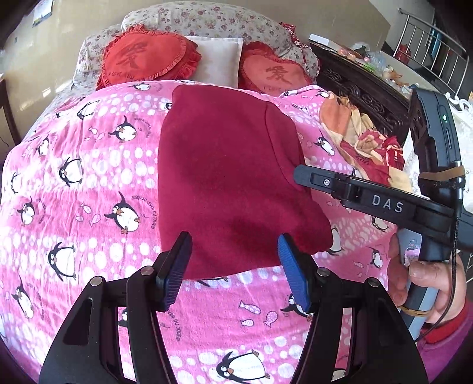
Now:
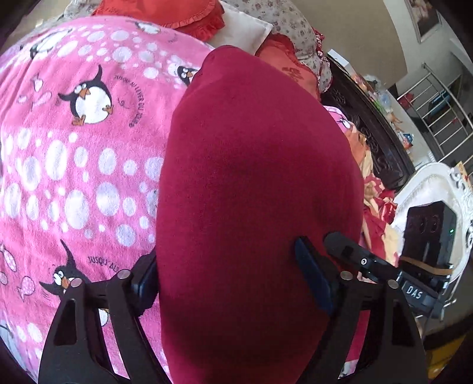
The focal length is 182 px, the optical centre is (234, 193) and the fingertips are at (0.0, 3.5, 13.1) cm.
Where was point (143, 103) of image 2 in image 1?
[150, 127]
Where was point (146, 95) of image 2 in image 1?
[151, 123]
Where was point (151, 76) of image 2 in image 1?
[152, 113]
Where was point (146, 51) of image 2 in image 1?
[145, 101]
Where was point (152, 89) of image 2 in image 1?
[153, 119]
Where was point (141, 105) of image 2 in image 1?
[149, 128]
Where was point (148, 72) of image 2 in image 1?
[150, 112]
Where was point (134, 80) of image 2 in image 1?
[144, 118]
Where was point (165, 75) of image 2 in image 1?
[159, 111]
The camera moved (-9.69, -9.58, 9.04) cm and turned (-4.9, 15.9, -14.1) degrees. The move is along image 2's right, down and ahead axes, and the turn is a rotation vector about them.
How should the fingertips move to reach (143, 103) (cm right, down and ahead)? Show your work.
In image 1: (150, 127)
Lens distortion: too large to triangulate
Estimated depth: about 11.3 cm
Right of the camera: about -6.8 cm
Down from the camera: about -6.7 cm
Offset = (right, down, depth) - fingertips = (-6.8, -6.7, 11.3) - (0.0, 3.5, 13.1) = (-6.8, -10.2, -1.8) cm
Between the fingers? no
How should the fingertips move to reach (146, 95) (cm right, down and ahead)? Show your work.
In image 1: (151, 123)
Lens distortion: too large to triangulate
Estimated depth: about 11.6 cm
Right of the camera: about -6.9 cm
Down from the camera: about -7.7 cm
Offset = (right, down, depth) - fingertips = (-6.9, -7.7, 11.6) - (0.0, 3.5, 13.1) = (-6.9, -11.2, -1.5) cm
Between the fingers? no
